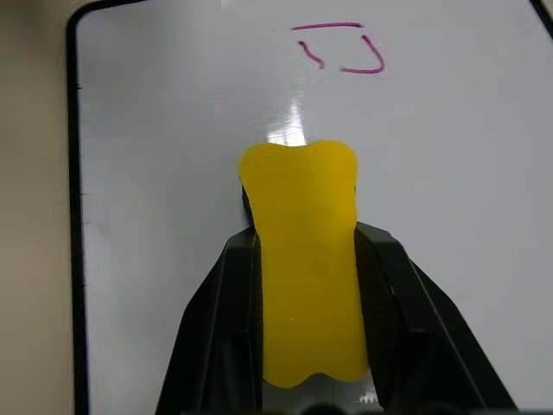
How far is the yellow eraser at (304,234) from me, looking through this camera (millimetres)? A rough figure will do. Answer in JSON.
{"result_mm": 93}

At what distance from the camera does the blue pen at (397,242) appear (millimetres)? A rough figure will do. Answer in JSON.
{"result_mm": null}

